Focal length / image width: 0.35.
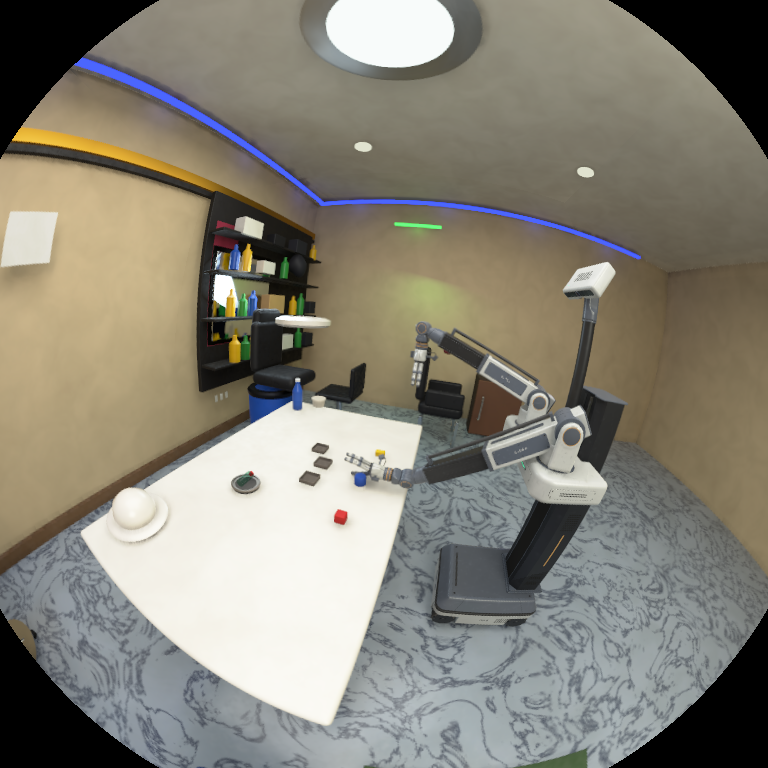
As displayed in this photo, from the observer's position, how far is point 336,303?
4.135 m

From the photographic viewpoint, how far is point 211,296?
6.935ft

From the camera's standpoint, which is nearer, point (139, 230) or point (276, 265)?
point (139, 230)

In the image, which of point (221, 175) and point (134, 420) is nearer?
point (134, 420)

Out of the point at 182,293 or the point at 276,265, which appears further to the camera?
the point at 276,265

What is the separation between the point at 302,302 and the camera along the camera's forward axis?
347.9cm

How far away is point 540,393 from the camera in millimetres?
966

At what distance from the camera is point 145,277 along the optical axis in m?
1.442

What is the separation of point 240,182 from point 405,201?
7.772ft

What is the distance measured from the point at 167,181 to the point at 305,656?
115.41 inches

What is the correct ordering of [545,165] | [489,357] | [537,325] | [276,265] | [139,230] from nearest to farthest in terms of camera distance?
[489,357]
[139,230]
[545,165]
[276,265]
[537,325]

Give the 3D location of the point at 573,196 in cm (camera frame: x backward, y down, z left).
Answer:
(-205.9, -222.4, -224.8)

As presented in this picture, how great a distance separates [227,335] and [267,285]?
869mm

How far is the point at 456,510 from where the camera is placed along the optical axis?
1.998m

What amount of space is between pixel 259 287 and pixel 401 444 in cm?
249.3

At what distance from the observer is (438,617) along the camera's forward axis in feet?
3.253

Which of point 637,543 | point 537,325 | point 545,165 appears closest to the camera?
point 637,543

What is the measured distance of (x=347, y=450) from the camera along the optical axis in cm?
136.8

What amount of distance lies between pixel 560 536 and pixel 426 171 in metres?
3.584

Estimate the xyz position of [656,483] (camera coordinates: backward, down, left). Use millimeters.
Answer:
(-2123, 1367, -3742)

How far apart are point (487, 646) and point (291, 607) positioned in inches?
45.20

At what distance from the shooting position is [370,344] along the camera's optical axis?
417.3 cm

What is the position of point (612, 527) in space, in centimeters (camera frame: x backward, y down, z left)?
(-158.6, 133.0, -211.8)
